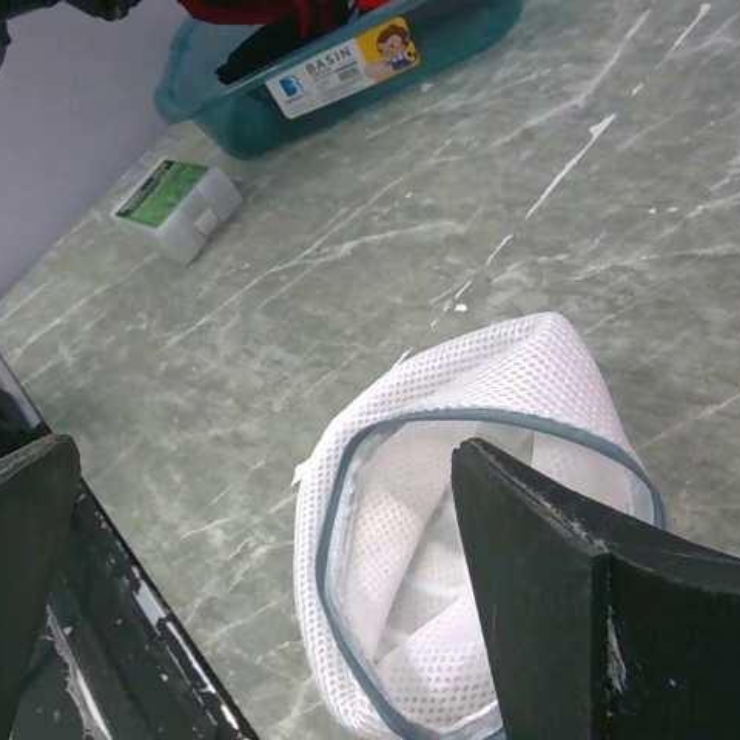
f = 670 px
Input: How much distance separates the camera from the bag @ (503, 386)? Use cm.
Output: about 27.7 centimetres
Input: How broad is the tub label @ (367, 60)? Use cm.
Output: about 4.2 centimetres
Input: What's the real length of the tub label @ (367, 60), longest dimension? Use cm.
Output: about 12.4 centimetres
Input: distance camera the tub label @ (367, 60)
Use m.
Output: about 0.553 metres
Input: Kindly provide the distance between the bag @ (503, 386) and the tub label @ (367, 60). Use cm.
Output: about 38.1 centimetres
